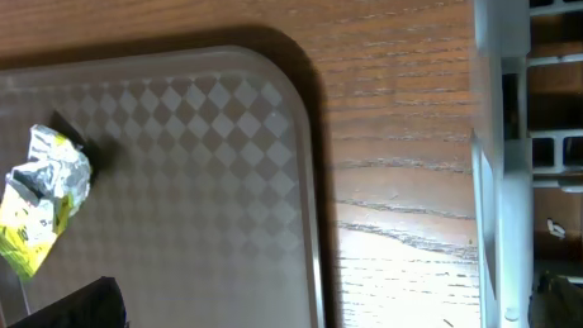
In camera coordinates, the spot at pixel (576,260) has a depth of 18.8 cm.
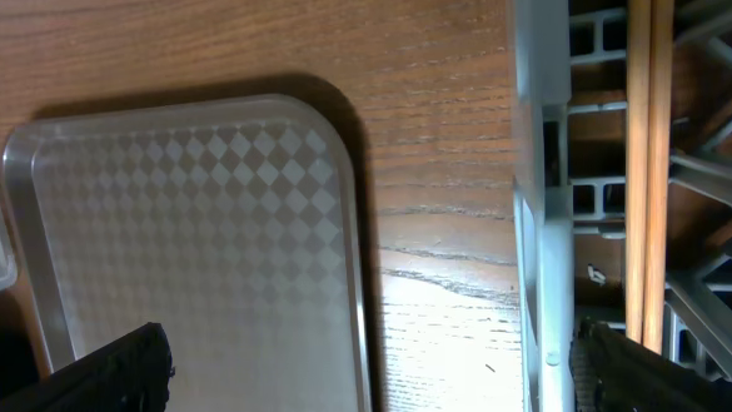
In camera coordinates, the spot at pixel (69,145) has a depth of 30.0 cm.
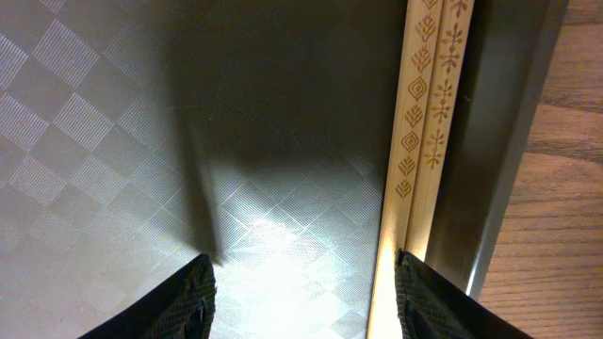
In camera coordinates, the spot at pixel (516,285) has a depth of 11.7 cm.
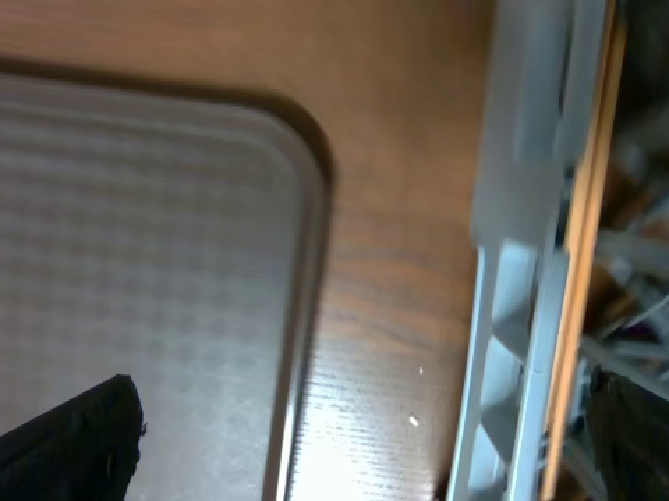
In camera coordinates, the spot at pixel (459,362) has a depth of 25.5 cm.
